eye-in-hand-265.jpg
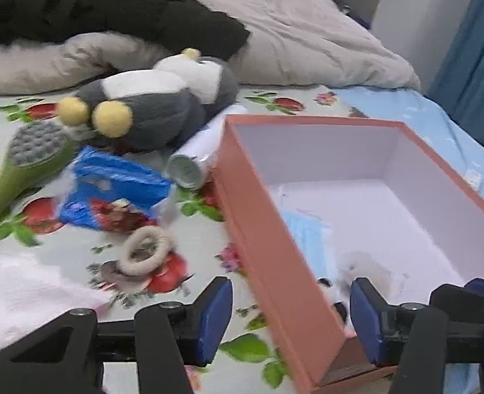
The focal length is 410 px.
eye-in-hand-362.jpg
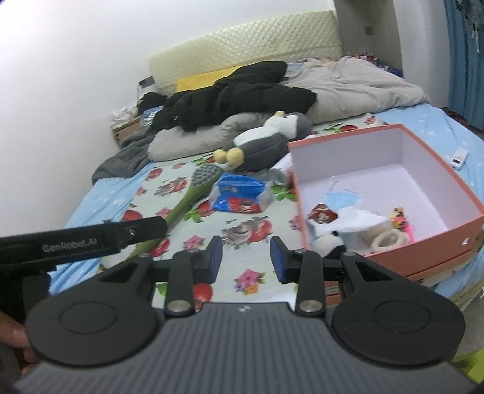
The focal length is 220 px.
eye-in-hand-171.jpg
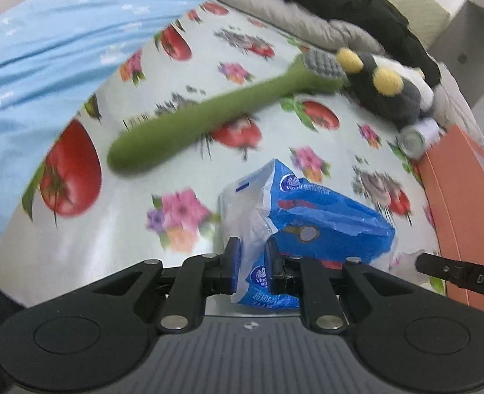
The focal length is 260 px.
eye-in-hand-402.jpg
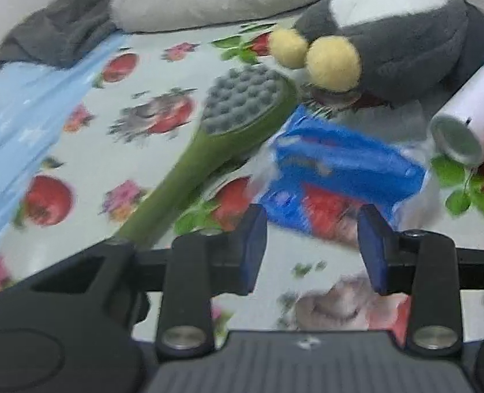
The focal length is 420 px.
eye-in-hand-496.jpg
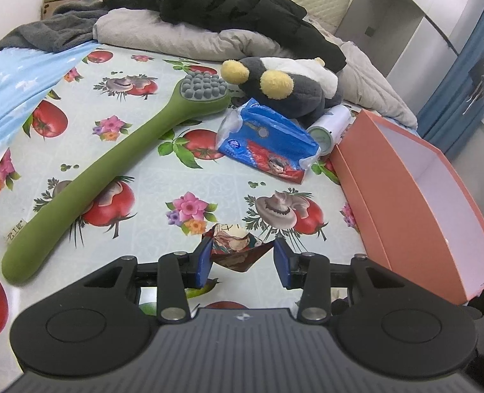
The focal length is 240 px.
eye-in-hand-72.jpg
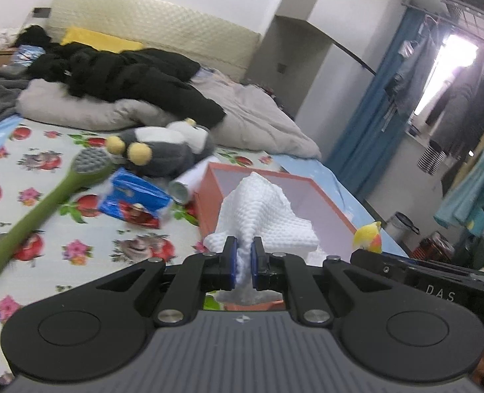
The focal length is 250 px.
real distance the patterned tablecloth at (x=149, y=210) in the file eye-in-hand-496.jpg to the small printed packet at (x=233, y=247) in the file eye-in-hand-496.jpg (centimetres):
13.9
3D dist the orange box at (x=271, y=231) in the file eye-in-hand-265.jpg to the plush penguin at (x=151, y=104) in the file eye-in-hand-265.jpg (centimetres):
26.6
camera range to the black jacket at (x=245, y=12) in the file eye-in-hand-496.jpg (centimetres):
51.7
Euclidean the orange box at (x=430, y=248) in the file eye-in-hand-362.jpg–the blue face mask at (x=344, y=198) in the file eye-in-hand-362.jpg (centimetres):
26.6
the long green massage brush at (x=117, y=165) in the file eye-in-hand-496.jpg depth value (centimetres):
24.9
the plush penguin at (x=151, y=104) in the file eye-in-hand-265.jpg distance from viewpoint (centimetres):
55.3
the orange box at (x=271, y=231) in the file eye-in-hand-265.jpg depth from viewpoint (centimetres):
41.1
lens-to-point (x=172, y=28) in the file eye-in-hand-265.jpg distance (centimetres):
73.1
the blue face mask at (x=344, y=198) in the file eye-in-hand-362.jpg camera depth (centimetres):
47.9
